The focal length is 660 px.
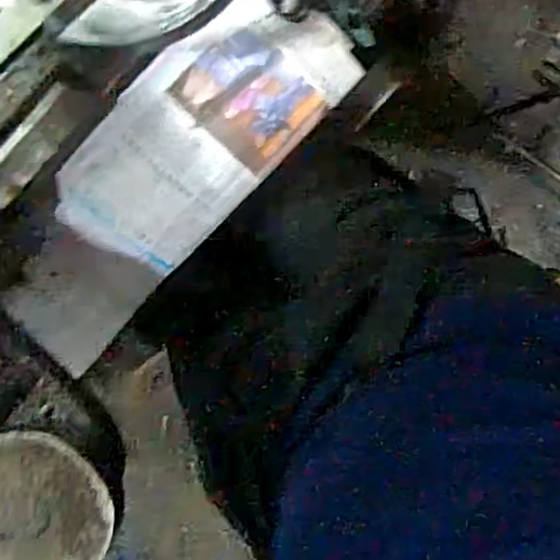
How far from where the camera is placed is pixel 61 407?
0.44 metres

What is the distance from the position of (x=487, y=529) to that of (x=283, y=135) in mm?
380

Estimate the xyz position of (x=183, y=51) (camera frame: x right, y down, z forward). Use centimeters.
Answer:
(-6.9, -17.0, 50.6)

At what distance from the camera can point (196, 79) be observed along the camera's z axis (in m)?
0.51

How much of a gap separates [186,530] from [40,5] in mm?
448

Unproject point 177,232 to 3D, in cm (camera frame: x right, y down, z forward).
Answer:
(-7.9, -3.8, 55.5)

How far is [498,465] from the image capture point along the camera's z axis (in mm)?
583

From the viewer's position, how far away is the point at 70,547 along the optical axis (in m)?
0.43

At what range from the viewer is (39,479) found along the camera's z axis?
418 mm

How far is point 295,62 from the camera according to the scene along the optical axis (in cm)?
50.0

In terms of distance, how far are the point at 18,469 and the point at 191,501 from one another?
0.805 feet

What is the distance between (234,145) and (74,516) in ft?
0.92

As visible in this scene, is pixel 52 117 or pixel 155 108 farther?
pixel 155 108

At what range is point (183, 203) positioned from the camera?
21.28 inches

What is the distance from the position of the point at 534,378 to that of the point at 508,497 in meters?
0.11

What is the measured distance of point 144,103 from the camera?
512 millimetres

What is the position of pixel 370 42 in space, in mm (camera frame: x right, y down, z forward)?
(74, -190, 521)

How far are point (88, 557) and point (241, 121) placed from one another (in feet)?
1.03

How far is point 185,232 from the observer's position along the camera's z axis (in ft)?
1.83
